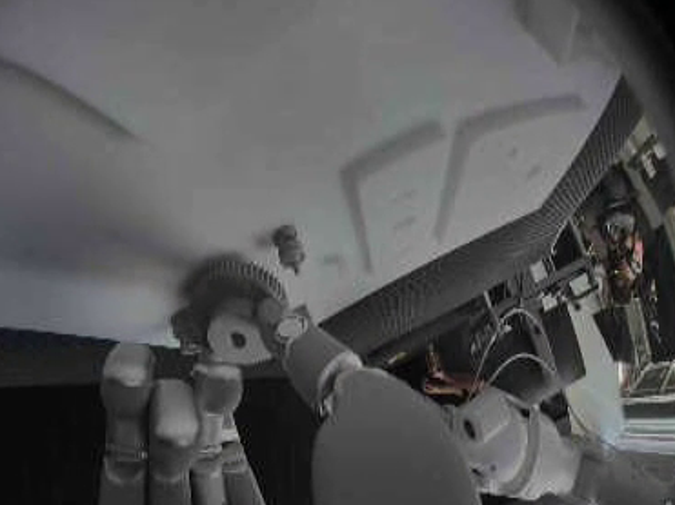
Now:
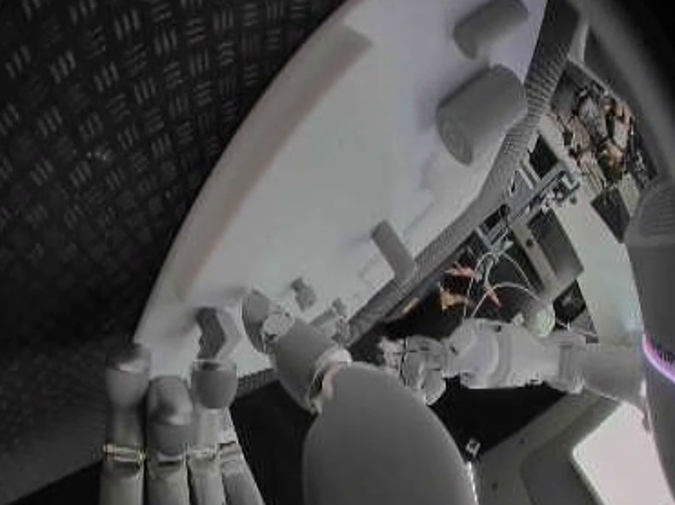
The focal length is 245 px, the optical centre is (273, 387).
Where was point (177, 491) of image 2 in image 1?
moved
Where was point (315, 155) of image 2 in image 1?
out of view
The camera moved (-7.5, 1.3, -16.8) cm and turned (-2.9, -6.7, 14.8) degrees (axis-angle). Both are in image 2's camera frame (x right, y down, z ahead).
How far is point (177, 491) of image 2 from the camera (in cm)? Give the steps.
In image 1: it moved, so can't triangulate
Estimated depth ≈ 8.9 cm
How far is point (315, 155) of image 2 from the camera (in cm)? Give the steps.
In image 1: out of view, so can't triangulate
Estimated depth ≈ 7.5 cm
